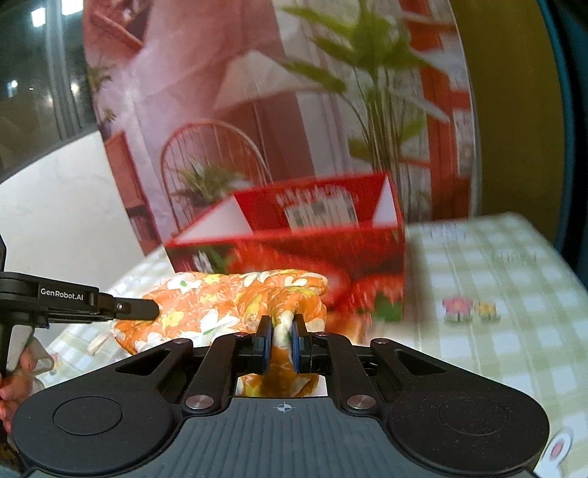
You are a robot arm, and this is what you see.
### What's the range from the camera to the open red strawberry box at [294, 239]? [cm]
The open red strawberry box at [294, 239] sits about 29.3 centimetres away.

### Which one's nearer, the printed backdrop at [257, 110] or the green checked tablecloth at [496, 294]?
the green checked tablecloth

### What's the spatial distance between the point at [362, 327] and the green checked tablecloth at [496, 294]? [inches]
approx 7.8 inches

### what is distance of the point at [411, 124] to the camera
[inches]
Somewhere near 19.9 inches.

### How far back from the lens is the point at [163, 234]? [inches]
It's about 39.4 inches away.

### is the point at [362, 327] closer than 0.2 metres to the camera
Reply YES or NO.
NO

